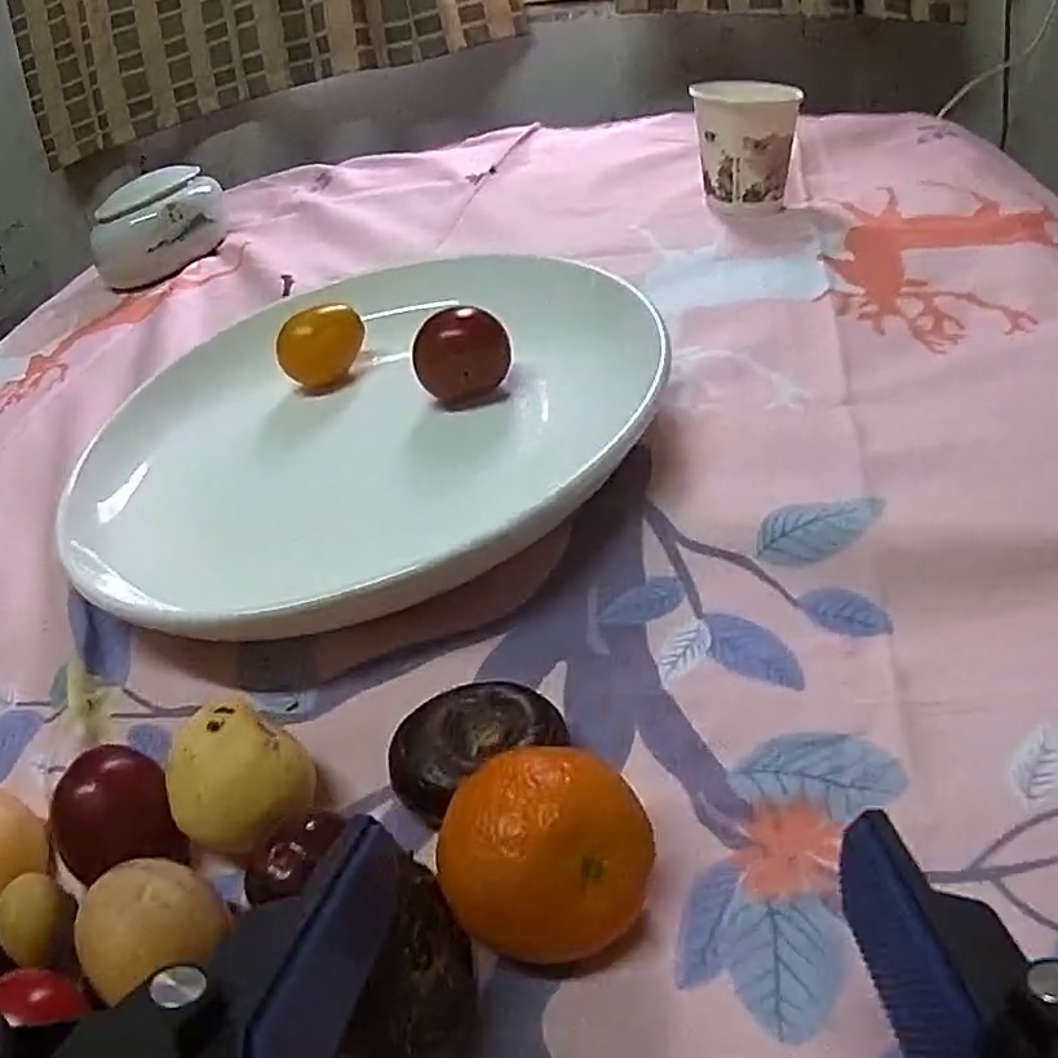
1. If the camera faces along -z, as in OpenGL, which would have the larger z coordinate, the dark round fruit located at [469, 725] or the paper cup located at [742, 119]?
the dark round fruit
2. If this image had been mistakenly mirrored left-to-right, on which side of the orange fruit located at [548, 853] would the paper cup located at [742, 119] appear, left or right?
left
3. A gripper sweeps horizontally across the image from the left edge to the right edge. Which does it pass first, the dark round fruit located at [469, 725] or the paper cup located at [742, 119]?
the dark round fruit
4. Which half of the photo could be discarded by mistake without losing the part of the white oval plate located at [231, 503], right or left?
right
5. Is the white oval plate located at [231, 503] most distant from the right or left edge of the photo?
right
